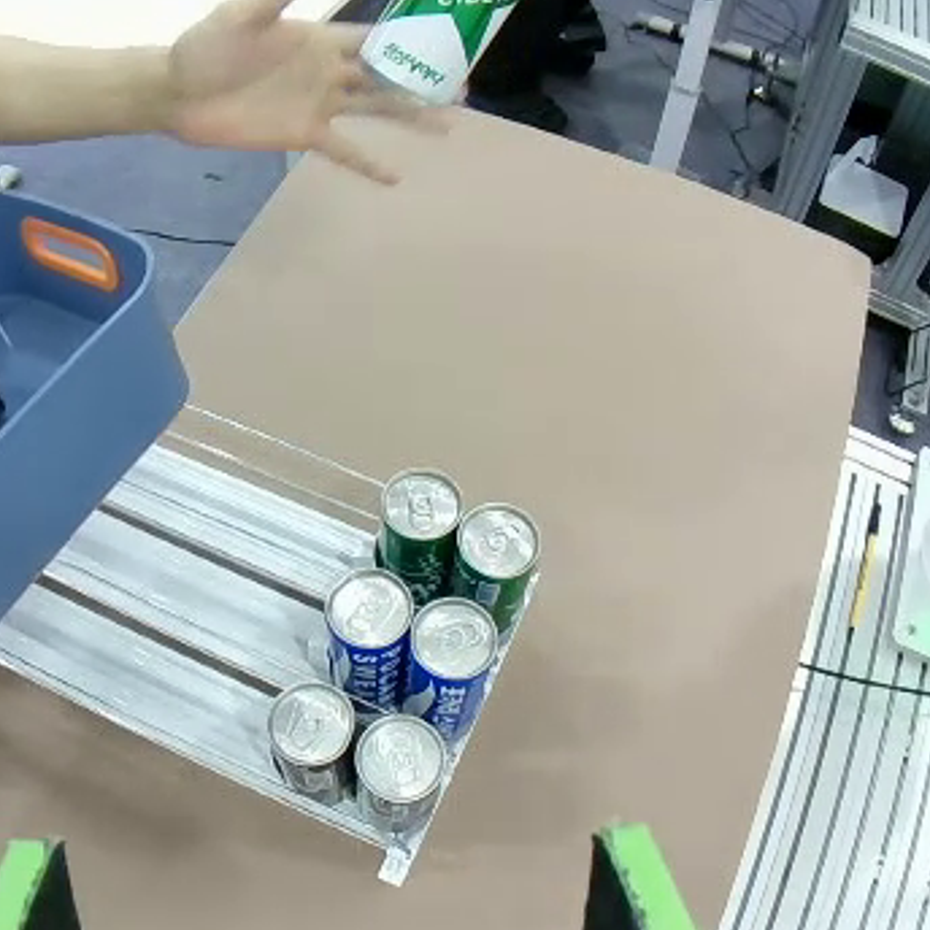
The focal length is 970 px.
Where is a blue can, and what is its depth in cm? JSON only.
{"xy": [369, 609], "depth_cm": 57.1}
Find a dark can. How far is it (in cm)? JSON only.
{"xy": [496, 539], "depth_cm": 58.8}
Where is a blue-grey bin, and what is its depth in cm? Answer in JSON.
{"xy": [25, 282], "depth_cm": 58.4}
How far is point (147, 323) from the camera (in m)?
0.472
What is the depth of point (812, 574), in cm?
72.9
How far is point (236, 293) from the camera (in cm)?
87.2
